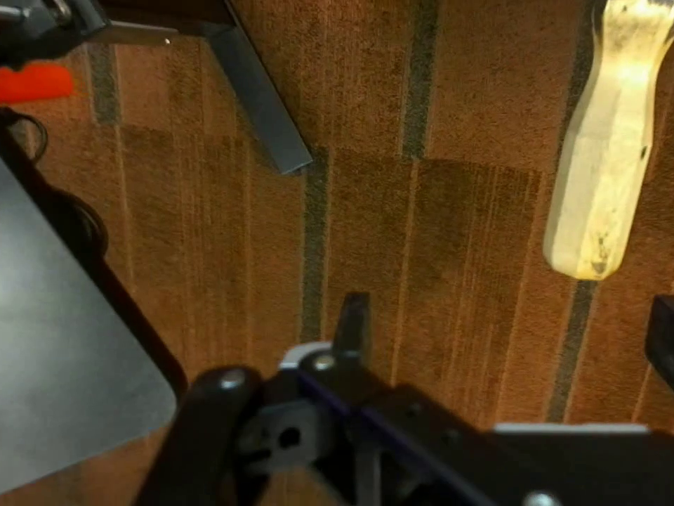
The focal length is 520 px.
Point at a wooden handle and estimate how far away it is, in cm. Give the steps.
Location: (604, 161)
Endpoints: (569, 124), (652, 145)
Apparent size = √((652 - 569)² + (145 - 124)²) = 86 px
Real size ≈ 3.6 cm
Distance = focal length · real size / apparent size = 520 · 3.6 / 86 = 21.8 cm
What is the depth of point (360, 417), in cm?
9.2
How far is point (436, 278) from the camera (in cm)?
117.7
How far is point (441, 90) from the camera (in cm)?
103.0
